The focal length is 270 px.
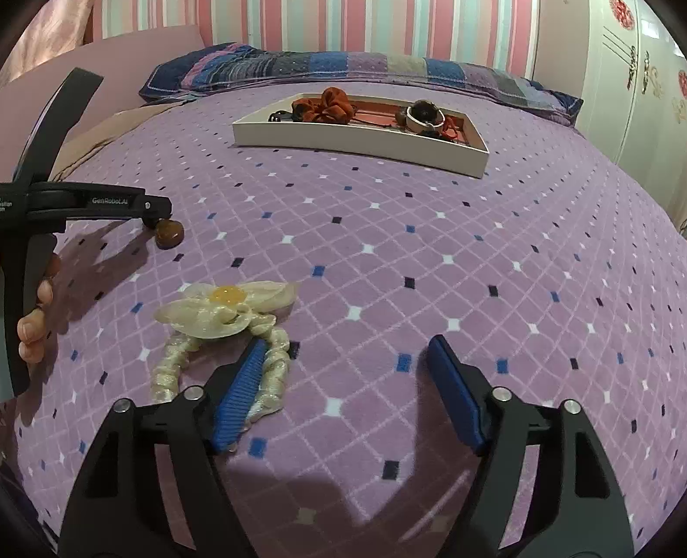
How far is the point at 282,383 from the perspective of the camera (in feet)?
0.35

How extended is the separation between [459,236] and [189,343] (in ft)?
0.61

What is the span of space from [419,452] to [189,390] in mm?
89

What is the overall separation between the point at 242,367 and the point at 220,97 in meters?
1.08

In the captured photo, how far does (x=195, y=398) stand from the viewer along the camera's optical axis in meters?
0.07

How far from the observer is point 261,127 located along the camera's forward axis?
298 millimetres

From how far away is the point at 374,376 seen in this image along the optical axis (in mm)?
114

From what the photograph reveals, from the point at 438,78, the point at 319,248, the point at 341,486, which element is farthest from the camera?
the point at 438,78

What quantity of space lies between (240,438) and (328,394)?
0.142ft

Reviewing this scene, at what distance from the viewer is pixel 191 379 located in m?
0.11

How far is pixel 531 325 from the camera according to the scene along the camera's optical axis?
12.8 cm

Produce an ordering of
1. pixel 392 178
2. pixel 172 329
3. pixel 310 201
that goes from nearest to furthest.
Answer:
pixel 172 329 < pixel 310 201 < pixel 392 178

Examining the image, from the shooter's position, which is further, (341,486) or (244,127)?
(244,127)

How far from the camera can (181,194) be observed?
0.23m

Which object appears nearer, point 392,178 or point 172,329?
point 172,329

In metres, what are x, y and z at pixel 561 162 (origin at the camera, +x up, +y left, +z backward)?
(0.230, -0.437, -0.365)

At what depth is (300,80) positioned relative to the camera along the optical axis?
87.6cm

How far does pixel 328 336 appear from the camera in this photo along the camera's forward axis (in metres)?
0.13

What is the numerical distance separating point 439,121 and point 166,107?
3.407 feet

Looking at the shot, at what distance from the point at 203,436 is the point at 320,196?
196 mm

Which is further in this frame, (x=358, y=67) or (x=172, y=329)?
(x=358, y=67)

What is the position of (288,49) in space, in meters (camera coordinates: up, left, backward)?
(1.482, 0.362, -1.244)

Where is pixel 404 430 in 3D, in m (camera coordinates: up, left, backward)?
(-0.063, -0.025, -0.097)
